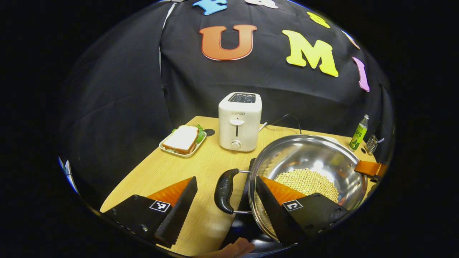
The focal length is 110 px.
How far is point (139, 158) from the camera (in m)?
0.560
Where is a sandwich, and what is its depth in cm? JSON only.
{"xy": [187, 136], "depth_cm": 35.5}
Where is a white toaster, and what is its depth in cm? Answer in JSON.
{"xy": [239, 106], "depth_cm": 28.5}
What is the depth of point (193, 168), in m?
0.282
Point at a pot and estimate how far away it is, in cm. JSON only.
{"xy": [298, 151], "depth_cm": 22.0}
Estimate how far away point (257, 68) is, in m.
0.494
